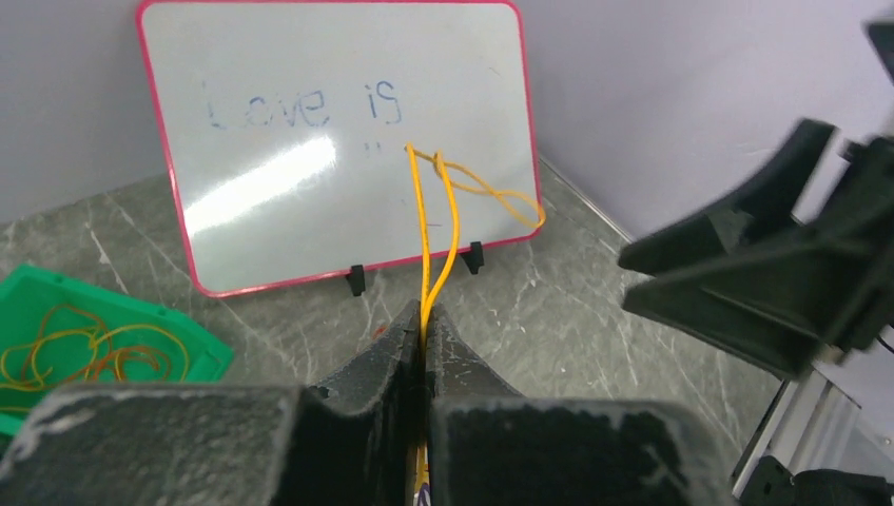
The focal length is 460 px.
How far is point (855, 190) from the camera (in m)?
0.18
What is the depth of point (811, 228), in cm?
18.4
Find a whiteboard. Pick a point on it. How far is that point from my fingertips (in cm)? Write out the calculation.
Where the fingertips would meet: at (427, 309), depth ≈ 14.9 cm
Whiteboard: at (299, 86), depth ≈ 48.4 cm
Forward = object depth - fingertip depth = 48.4 - 14.9 = 33.5 cm
Right of the fingertips ≈ -15.0 cm
Down from the fingertips ≈ -19.8 cm
Total distance = √(forward² + right² + down²) = √(33.5² + (-15.0)² + (-19.8)²) = 41.7 cm
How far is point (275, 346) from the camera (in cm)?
47.5
